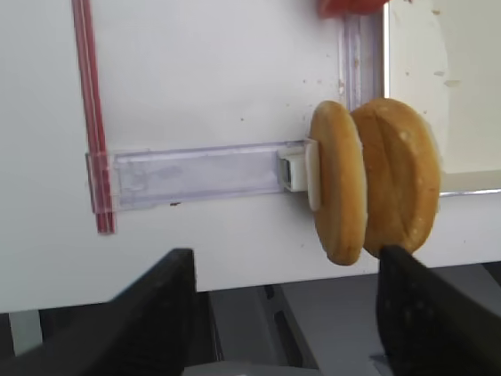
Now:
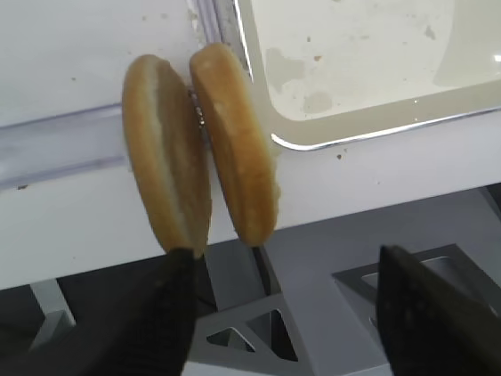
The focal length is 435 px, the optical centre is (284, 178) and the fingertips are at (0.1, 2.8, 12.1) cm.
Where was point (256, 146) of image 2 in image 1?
[433, 166]
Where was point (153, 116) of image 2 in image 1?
[356, 136]
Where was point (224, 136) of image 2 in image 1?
[404, 158]
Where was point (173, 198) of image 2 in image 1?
[365, 199]
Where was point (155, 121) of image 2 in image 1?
[358, 139]
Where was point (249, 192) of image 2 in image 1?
[422, 202]
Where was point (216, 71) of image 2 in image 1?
[396, 112]
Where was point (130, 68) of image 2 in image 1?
[321, 106]
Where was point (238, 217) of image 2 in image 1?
[398, 228]
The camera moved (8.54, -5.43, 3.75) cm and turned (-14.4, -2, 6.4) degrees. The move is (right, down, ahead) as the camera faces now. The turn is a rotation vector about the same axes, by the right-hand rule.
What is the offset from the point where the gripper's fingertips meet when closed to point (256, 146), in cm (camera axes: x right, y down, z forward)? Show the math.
Match in image 1: (433, 166)
Lens distortion: small
Corrected for the turn = (433, 166) rotated by (14.4, 2, -6.4) degrees = (449, 34)
Shift in x = 449 − 256 = 193 px
Pixels from centre = 449 − 284 = 165 px
Depth = (focal length × move right − pixels from centre × move ahead) / shift = (435 × 8.54 − 165 × 3.75) / 193 = (3714.9 − 618.75) / 193 = 3096.15 / 193 = 16.0 cm
Right of the camera = (x − centre x) × depth / focal length = (256 − 284) × 16.0 / 435 = -1.0 cm
Down from the camera = (y − centre y) × depth / focal length = (146 − 178) × 16.0 / 435 = -1.2 cm
Offset = (right, down, depth) − fingertips = (-1.0, -1.2, 16.0) − (0.1, 2.8, 12.1) = (-1.1, -4.0, 3.9) cm
Between the fingers? no
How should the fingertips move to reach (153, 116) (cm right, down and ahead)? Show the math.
Match in image 1: (356, 136)
Lens distortion: small
Corrected for the turn = (356, 136) rotated by (14.4, 2, -6.4) degrees = (365, 10)
Shift in x = 365 − 153 = 212 px
Pixels from centre = 365 − 284 = 81 px
Depth = (focal length × move right − pixels from centre × move ahead) / shift = (435 × 8.54 − 81 × 3.75) / 212 = (3714.9 − 303.75) / 212 = 3411.15 / 212 = 16.1 cm
Right of the camera = (x − centre x) × depth / focal length = (153 − 284) × 16.1 / 435 = -4.8 cm
Down from the camera = (y − centre y) × depth / focal length = (116 − 178) × 16.1 / 435 = -2.3 cm
Offset = (right, down, depth) − fingertips = (-4.8, -2.3, 16.1) − (0.1, 2.8, 12.1) = (-4.9, -5.1, 4.0) cm
Between the fingers? no
